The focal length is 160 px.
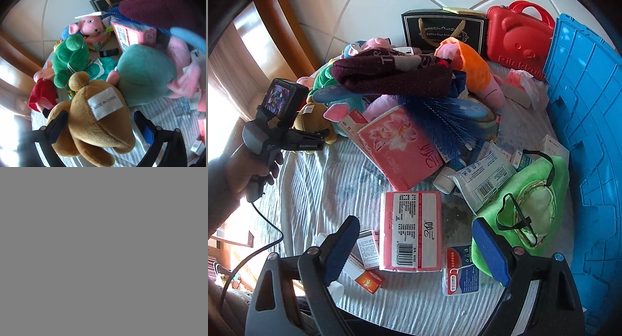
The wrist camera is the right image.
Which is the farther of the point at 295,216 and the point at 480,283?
the point at 295,216

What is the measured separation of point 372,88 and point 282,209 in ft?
1.143

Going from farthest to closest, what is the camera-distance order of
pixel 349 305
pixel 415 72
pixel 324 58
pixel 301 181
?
1. pixel 324 58
2. pixel 301 181
3. pixel 349 305
4. pixel 415 72

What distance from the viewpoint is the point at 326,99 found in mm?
190

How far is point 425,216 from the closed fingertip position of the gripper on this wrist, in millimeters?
82

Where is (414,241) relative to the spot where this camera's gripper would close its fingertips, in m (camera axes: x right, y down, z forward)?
(-0.002, 0.048, 0.066)

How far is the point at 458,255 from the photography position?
0.655 ft

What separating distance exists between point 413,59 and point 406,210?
0.685 feet

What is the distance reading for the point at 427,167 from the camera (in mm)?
237

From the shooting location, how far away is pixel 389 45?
1.209ft

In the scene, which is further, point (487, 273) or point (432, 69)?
point (432, 69)

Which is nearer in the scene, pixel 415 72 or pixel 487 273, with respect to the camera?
pixel 487 273

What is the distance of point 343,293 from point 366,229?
0.143 meters

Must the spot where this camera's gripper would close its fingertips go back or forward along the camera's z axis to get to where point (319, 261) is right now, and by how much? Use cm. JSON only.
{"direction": "back", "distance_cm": 6.6}

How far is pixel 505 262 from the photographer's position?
0.210ft

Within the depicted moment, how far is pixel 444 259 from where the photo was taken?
20.0 centimetres

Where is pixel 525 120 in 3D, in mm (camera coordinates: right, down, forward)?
(268, -133, 300)

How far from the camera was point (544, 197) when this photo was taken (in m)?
0.172

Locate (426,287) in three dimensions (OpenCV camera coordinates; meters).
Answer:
(0.019, 0.181, 0.214)

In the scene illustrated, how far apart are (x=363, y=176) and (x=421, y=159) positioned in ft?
0.422

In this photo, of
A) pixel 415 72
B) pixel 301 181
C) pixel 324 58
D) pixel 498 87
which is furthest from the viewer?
pixel 324 58

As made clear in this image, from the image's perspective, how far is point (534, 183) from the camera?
0.175 metres

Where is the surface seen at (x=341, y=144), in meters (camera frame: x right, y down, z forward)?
(-0.169, -0.072, 0.336)

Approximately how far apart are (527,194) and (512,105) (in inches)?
10.35

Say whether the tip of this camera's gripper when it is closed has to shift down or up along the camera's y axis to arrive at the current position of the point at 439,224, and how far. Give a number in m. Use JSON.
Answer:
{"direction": "down", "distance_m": 0.029}

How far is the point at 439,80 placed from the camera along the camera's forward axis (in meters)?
0.177
